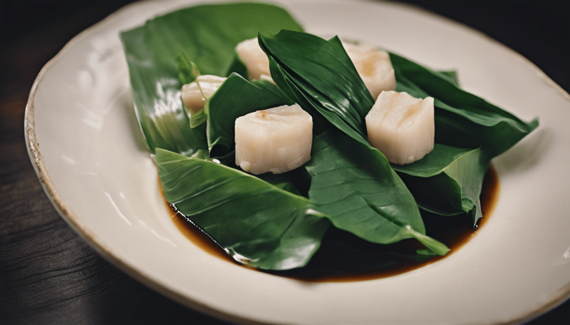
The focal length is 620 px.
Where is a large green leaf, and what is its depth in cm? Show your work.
Pixel: (199, 49)
Edges: (138, 117), (244, 3)
Apparent size = sqrt((244 - 138)^2 + (117 - 3)^2) = 156 px
Real size ≈ 8.1 cm
Depth = focal length * real size / apparent size = 620 * 8.1 / 156 = 32.2 cm
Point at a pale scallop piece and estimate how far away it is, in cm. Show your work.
Pixel: (274, 139)
Edges: (235, 153), (312, 126)
Apparent size = sqrt((312 - 235)^2 + (153 - 126)^2) = 82 px
Real size ≈ 3.3 cm
Depth = focal length * real size / apparent size = 620 * 3.3 / 82 = 25.0 cm
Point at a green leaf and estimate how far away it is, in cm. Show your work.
Pixel: (243, 211)
Edges: (156, 160), (317, 249)
Apparent size = sqrt((317 - 156)^2 + (249 - 160)^2) = 184 px
Real size ≈ 6.9 cm
Depth = focal length * real size / apparent size = 620 * 6.9 / 184 = 23.2 cm
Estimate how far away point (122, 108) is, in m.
0.297
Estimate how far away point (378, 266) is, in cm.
23.5
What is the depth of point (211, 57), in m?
0.323
